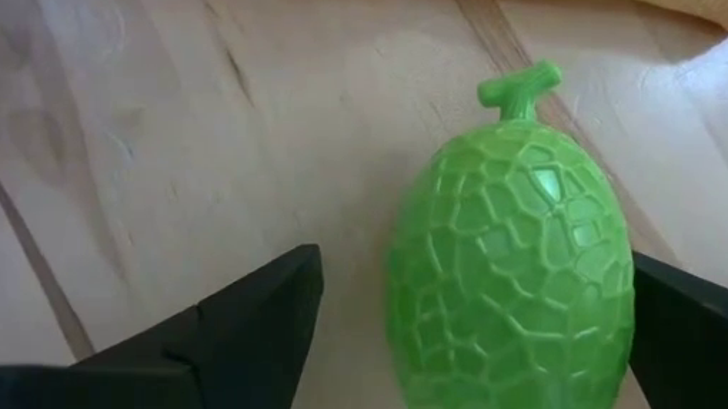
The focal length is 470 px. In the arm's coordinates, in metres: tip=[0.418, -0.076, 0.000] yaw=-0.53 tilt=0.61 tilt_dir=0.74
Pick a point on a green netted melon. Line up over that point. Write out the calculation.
Green netted melon: at (510, 285)
Going straight down, the gripper lands at: (473, 264)
Error right in the image ≈ -0.004 m
Error up in the image ≈ -0.005 m
Image right, in the arm's axes = (cos(yaw), sin(yaw)) = (cos(-0.53), sin(-0.53)) = (0.863, -0.506)
Image up, in the arm's axes = (-sin(yaw), cos(yaw)) = (0.506, 0.863)
Move = error right · image right + error up · image up = -0.004 · (0.863, -0.506) + (-0.005) · (0.506, 0.863) = (-0.006, -0.002) m
Goal = tip + move = (0.418, -0.076) + (-0.006, -0.002) = (0.412, -0.078) m
Distance to move = √((-0.006)² + (-0.002)²) = 0.006 m
Lined up to begin with (within 0.02 m)? 0.006 < 0.02, so yes
